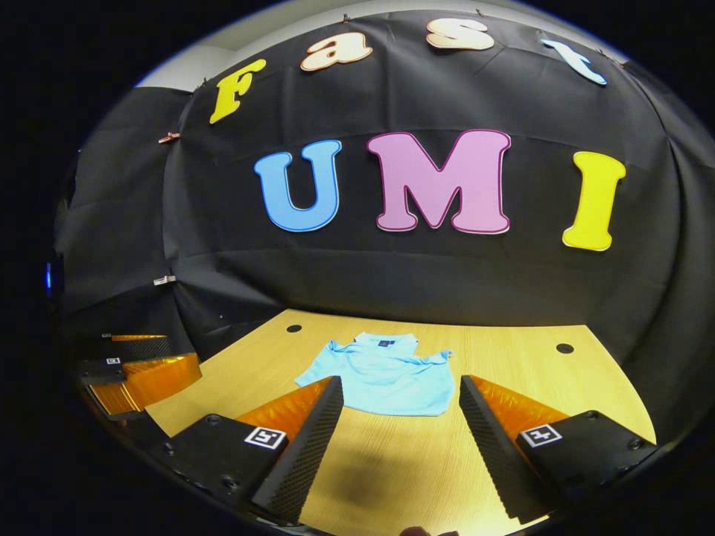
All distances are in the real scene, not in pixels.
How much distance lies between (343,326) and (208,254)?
616 millimetres

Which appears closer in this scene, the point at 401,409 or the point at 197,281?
the point at 401,409

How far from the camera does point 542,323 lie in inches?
20.94

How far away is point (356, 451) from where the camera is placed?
28.1 cm

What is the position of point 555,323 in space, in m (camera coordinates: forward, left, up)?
(0.512, -0.581, -0.189)

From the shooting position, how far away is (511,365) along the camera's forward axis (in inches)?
16.70

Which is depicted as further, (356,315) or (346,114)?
(356,315)

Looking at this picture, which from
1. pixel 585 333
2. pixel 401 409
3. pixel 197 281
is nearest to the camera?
pixel 401 409

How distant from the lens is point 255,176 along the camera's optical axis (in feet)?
2.202

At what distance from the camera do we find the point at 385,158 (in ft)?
1.737

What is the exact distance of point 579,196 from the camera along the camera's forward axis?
361mm

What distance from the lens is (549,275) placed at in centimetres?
47.5

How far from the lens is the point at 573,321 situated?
478 mm

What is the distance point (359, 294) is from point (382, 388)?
357mm

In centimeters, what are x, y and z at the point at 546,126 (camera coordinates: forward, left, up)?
(33.3, -42.5, 40.3)

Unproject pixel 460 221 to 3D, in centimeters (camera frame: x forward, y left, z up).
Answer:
(52.4, -24.4, 13.0)

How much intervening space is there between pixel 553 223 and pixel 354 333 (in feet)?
2.146

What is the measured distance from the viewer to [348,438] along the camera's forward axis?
0.316 metres

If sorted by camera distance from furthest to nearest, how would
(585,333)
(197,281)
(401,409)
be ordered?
(197,281)
(585,333)
(401,409)

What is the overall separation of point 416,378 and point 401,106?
0.742m

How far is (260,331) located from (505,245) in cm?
81.0

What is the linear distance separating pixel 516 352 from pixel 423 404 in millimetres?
293
